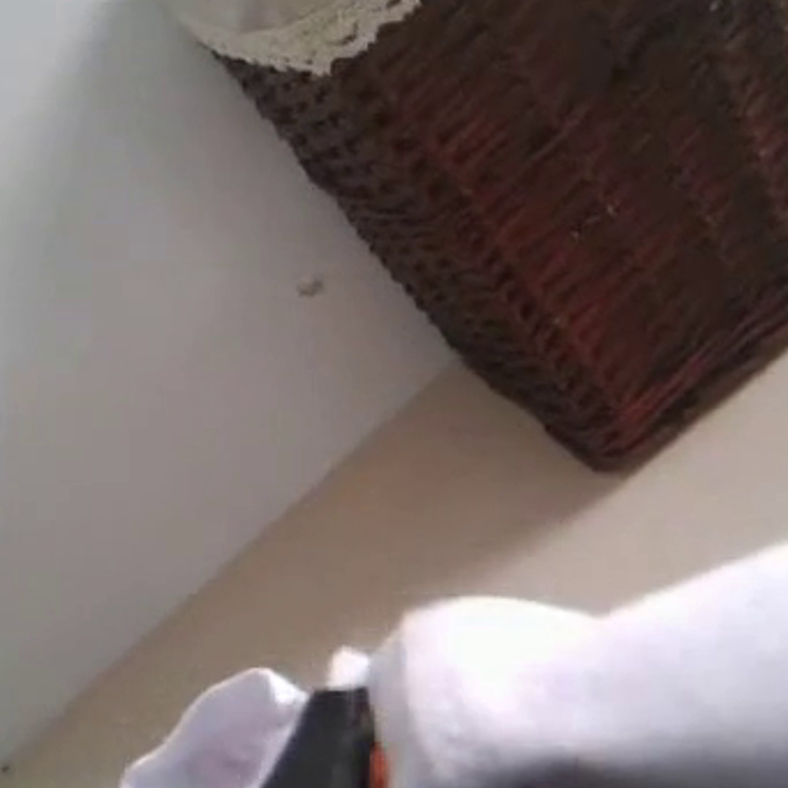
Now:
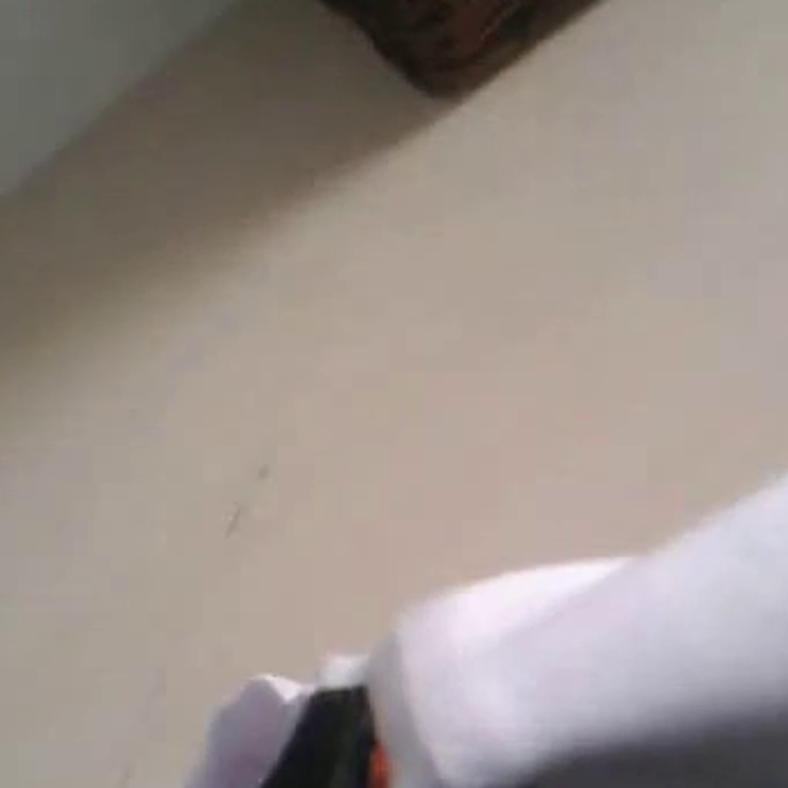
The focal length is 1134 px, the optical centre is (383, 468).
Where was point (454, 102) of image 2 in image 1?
[619, 478]
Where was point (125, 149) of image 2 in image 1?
[330, 519]
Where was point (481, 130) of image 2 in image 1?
[650, 505]
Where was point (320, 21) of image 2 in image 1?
[493, 406]
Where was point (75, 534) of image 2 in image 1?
out of view
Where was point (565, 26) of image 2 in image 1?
[714, 411]
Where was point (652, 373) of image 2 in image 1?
out of view
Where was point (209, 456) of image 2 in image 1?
out of view
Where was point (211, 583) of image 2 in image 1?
out of view
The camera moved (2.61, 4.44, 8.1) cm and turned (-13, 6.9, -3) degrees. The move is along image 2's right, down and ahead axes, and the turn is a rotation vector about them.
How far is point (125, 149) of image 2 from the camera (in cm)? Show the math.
Match in image 1: (330, 519)
Lens distortion: small
Without the rotation = (330, 519) rotated by (13, -6.9, 3) degrees = (193, 251)
Disparity in y = 251 - 149 = 102 px
Pixels from centre = 251 - 468 = -217 px
Depth = (focal length * move down - pixels from centre * move ahead) / disparity = (1134 * 4.44 - (-217) * 8.1) / 102 = (5034.96 - (-1757.7)) / 102 = 6792.66 / 102 = 66.6 cm
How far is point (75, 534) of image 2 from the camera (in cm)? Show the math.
Match in image 1: out of view, so can't triangulate
Estimated depth: about 52.8 cm
